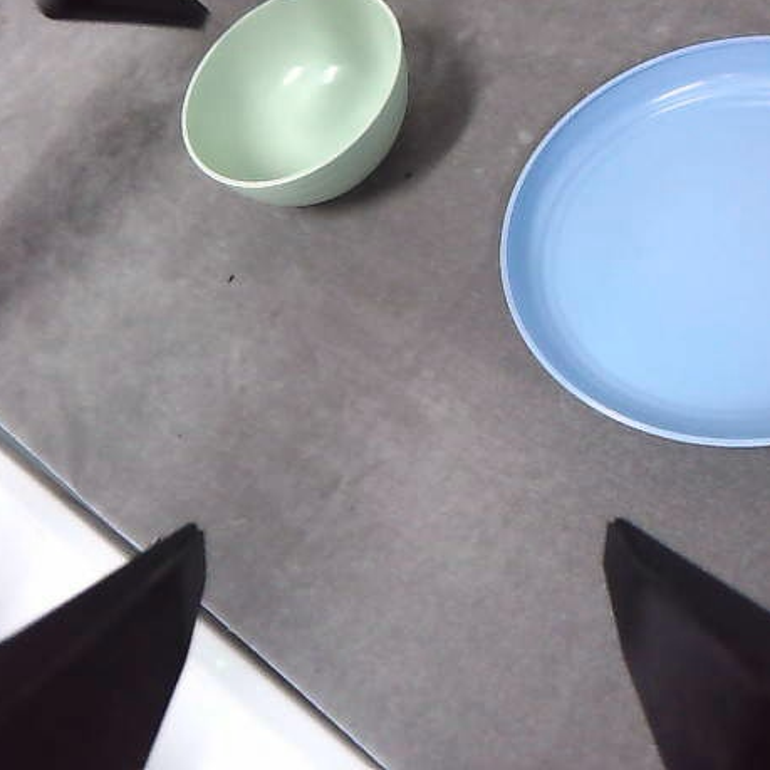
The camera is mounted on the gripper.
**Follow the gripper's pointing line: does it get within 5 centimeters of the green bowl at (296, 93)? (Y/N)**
N

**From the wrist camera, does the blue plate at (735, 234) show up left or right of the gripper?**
right

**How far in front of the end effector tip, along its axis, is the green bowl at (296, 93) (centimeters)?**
40.0 centimeters

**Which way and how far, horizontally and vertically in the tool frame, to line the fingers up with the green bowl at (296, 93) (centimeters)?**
6.8 centimeters to the left / 5.9 centimeters up

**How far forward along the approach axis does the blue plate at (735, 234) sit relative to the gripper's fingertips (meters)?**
0.245 meters

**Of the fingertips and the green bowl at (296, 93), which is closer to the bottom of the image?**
the fingertips

